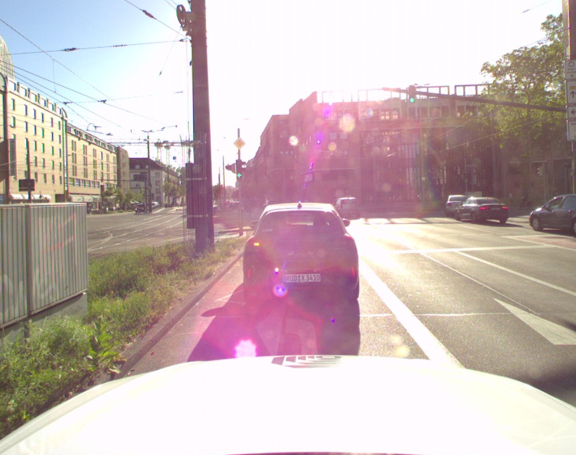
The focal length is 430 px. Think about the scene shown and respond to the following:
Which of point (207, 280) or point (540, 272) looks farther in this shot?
point (540, 272)

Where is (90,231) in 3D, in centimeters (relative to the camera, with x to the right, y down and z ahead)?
(-251, 4, 553)

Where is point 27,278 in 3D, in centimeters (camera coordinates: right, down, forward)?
(-250, 47, 425)

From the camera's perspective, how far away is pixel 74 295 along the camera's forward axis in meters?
5.10

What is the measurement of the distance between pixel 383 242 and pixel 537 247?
443 centimetres

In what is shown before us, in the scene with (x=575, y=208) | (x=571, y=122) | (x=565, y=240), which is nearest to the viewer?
(x=565, y=240)

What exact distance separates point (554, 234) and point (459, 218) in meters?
10.1

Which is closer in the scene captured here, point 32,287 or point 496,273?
point 32,287

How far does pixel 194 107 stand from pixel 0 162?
221 ft

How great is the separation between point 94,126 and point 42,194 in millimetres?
67546

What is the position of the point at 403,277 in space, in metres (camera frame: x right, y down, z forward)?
(2.20, 0.91, 8.12)

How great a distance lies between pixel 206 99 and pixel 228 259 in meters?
4.17

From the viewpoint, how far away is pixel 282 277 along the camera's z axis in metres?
5.65

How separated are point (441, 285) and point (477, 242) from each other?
6.98 m

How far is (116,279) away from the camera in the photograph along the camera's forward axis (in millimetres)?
7594

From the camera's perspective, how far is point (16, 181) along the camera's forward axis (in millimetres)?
69005

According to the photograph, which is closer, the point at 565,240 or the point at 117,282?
the point at 117,282

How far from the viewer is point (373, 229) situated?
1984 centimetres

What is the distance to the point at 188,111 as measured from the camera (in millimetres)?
10673

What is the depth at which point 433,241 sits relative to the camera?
14.0 metres

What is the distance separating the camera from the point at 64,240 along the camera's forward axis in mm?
4898

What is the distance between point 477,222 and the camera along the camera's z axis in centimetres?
2304

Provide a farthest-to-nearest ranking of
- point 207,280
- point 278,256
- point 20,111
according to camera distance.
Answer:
point 20,111, point 207,280, point 278,256
